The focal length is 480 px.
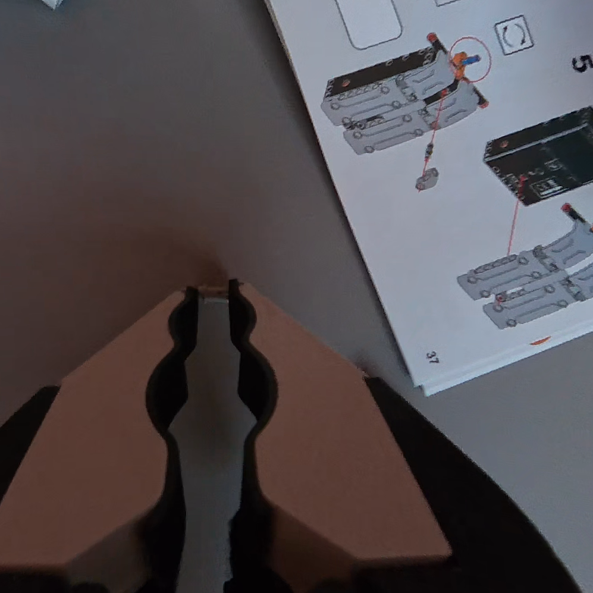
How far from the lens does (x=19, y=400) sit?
0.134 m

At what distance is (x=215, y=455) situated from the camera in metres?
0.141

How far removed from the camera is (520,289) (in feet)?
0.553

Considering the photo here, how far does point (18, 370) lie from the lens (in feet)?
0.446

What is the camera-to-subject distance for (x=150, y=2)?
0.169 metres

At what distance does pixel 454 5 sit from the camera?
0.595ft

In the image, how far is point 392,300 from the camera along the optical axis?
16.1 cm

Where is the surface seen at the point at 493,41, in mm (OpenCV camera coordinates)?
(63, -84, 182)

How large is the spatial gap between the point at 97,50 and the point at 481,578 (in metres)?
0.181

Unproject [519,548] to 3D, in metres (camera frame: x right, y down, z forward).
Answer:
(0.030, 0.035, 0.069)

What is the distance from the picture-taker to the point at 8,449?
0.236ft

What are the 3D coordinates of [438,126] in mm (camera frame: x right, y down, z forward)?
(44, -55, 174)

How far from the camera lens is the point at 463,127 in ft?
0.577
